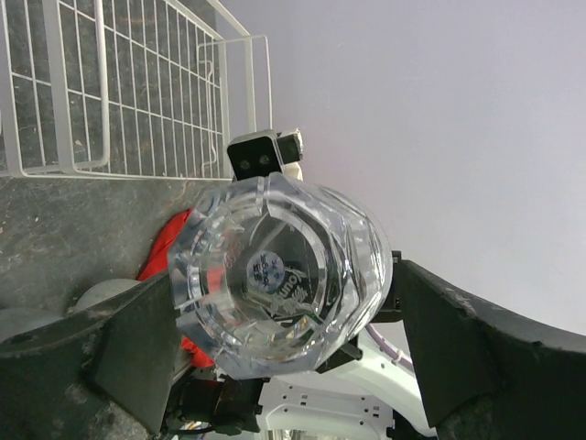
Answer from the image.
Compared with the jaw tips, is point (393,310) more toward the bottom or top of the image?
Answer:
bottom
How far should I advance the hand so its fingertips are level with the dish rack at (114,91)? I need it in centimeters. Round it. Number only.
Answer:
35
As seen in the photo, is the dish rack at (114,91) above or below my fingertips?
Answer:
above
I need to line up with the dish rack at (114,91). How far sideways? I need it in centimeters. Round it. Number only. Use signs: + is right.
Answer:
-24
